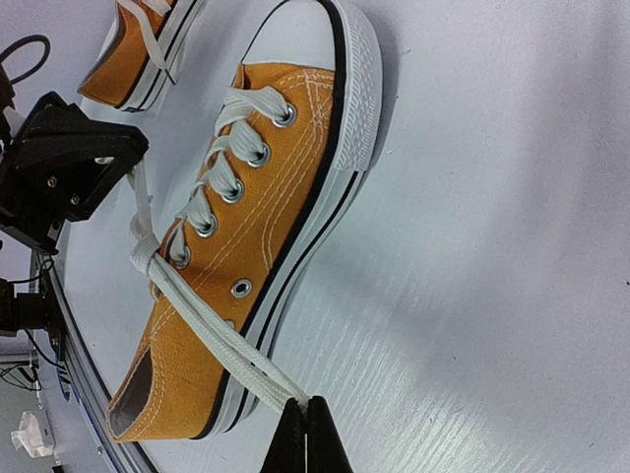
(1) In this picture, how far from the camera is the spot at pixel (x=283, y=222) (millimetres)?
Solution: 128 mm.
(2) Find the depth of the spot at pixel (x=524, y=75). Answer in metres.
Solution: Depth: 0.107 m.
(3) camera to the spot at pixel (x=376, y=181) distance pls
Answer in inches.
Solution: Looks like 5.7 in.
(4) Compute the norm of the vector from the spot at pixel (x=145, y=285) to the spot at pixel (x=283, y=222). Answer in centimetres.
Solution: I get 19.4 cm.
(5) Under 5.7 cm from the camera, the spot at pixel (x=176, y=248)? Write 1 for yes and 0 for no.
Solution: 0
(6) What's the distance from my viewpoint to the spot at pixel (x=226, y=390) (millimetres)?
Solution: Roughly 150 mm.
